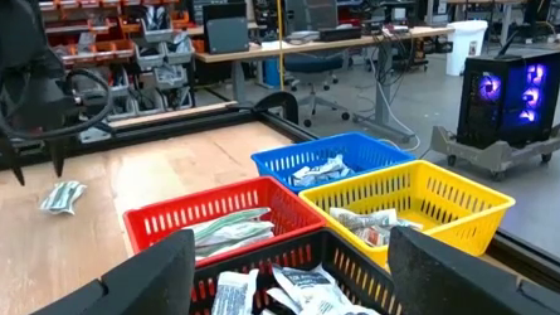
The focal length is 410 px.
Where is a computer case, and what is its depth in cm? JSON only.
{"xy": [510, 90], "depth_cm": 216.5}
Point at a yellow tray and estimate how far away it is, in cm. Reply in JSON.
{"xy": [457, 208], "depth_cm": 38.8}
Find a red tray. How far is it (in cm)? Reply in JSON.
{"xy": [164, 217], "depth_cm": 38.7}
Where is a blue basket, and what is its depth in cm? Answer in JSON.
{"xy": [368, 153], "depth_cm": 50.3}
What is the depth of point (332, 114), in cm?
357.5
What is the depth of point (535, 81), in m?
2.237
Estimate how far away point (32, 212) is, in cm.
51.6
